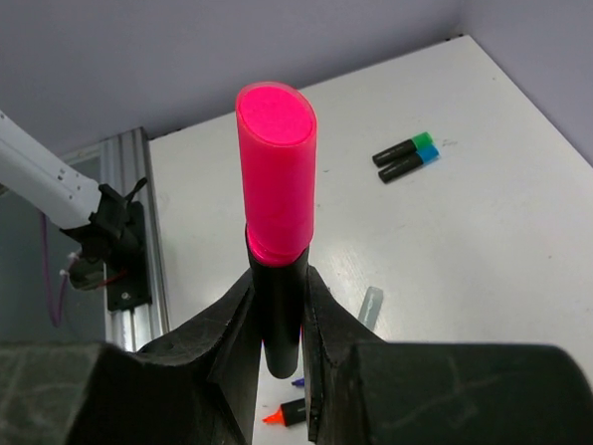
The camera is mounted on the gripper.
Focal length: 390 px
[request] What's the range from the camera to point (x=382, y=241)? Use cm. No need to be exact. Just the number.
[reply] 60
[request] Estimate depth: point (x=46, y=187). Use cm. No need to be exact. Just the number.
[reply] 47
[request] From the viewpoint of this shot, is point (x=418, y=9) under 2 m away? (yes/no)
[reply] Yes
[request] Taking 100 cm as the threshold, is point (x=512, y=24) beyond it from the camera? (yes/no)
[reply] No
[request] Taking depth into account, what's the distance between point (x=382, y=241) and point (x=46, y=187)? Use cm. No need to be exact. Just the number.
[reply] 46
